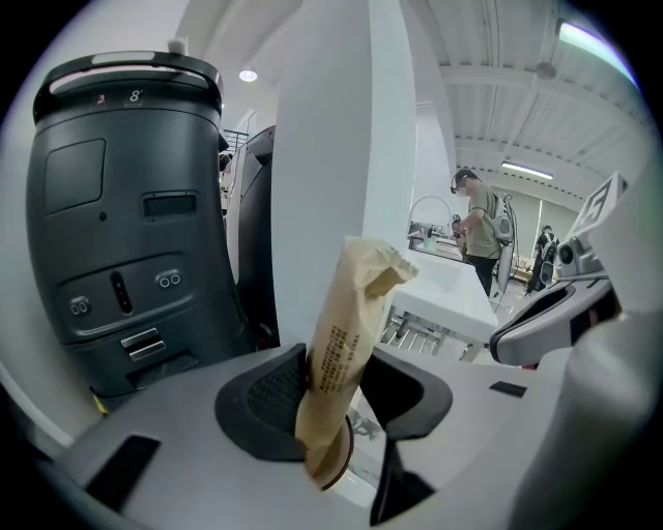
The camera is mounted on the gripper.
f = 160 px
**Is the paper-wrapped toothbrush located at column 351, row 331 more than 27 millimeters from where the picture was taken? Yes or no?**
yes

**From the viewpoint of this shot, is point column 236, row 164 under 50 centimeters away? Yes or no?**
no

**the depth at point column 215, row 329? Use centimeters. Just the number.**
36.2

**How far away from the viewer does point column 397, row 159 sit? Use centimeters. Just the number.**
20.5

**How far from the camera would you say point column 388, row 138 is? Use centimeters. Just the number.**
17.2

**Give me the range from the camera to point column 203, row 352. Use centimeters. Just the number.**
32.9

